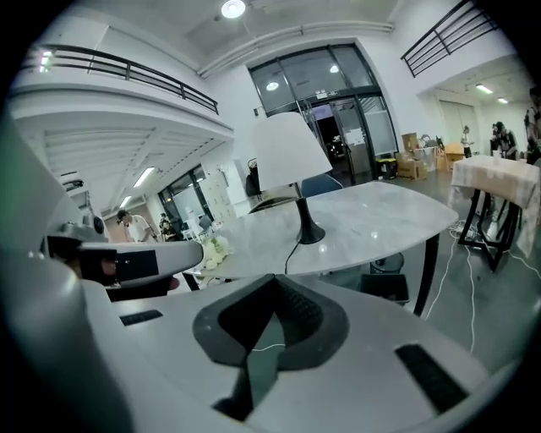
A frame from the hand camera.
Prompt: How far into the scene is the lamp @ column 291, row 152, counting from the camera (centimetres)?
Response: around 27.4 cm

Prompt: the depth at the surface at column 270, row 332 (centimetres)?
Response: around 70.7 cm

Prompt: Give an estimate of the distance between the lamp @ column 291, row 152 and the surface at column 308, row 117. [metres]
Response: around 3.632 m

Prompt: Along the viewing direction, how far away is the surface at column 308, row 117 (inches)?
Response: around 112.5 in

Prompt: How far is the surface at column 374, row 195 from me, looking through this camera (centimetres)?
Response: around 51.1 cm

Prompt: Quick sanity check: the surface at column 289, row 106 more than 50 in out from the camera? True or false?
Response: true

